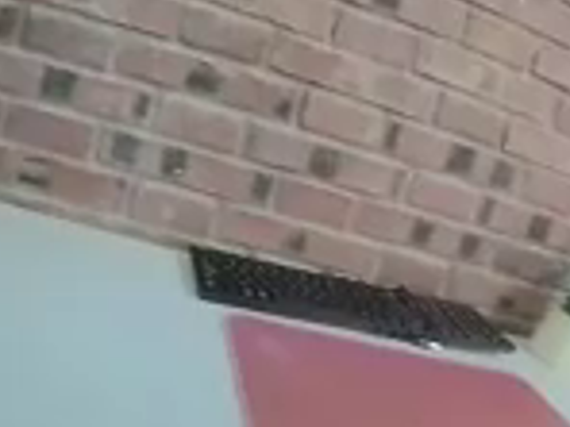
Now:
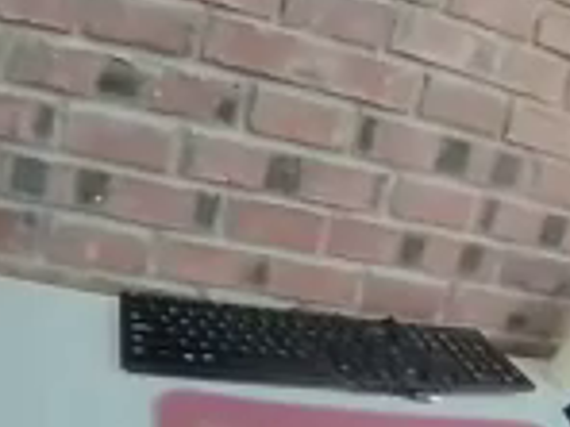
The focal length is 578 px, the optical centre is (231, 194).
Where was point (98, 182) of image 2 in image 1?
[178, 158]
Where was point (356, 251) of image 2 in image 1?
[376, 231]
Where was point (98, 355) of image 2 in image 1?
[176, 289]
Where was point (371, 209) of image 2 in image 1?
[391, 197]
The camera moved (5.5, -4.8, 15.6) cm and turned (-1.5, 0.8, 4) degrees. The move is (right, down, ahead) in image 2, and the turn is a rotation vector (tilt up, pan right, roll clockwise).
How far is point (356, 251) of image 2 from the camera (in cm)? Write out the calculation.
Same point in image 1: (376, 231)
Lens distortion: small
Without the rotation = (376, 231) rotated by (1.5, -0.8, -4) degrees = (369, 206)
Disparity in y = 206 - 251 = -45 px
Pixels from centre = 206 - 194 = 12 px
Depth = (focal length * move down - pixels from centre * move ahead) / disparity = (578 * (-4.8) - 12 * 15.6) / (-45) = (-2774.4 - 187.2) / (-45) = -2961.6 / (-45) = 65.8 cm
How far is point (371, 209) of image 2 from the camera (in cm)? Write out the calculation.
Same point in image 1: (391, 197)
Lens distortion: small
Without the rotation = (391, 197) rotated by (1.5, -0.8, -4) degrees = (382, 171)
Disparity in y = 171 - 209 = -38 px
Pixels from centre = 171 - 194 = -23 px
Depth = (focal length * move down - pixels from centre * move ahead) / disparity = (578 * (-4.8) - (-23) * 15.6) / (-38) = (-2774.4 - (-358.8)) / (-38) = -2415.6 / (-38) = 63.6 cm
